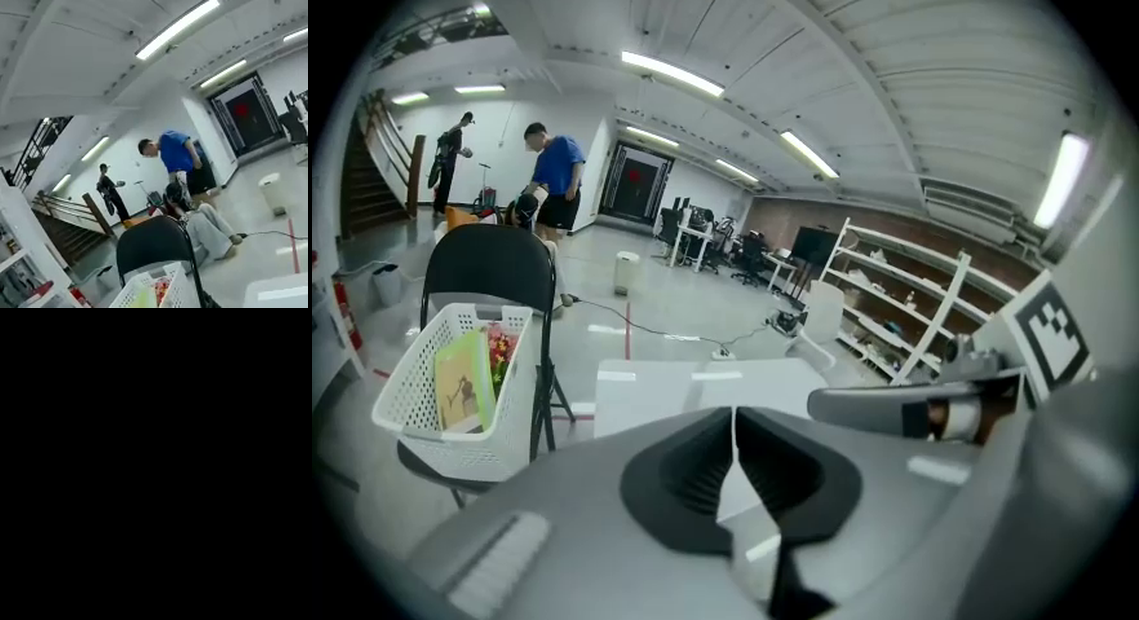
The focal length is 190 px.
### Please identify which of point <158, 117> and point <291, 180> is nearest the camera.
Out of point <158, 117> and point <291, 180>, closest to the camera is point <291, 180>.

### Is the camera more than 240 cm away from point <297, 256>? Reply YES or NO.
NO

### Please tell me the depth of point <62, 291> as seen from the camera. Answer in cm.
In camera coordinates, point <62, 291> has a depth of 135 cm.

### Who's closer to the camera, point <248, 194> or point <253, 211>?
Comparing how far point <248, 194> and point <253, 211> are from the camera, the nearer is point <253, 211>.

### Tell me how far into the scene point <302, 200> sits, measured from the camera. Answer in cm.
The estimated depth of point <302, 200> from the camera is 169 cm.

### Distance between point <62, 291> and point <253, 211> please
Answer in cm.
In the real scene, point <62, 291> and point <253, 211> are separated by 228 cm, point to point.

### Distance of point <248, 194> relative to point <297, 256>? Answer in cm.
The direct distance between point <297, 256> and point <248, 194> works out to 199 cm.

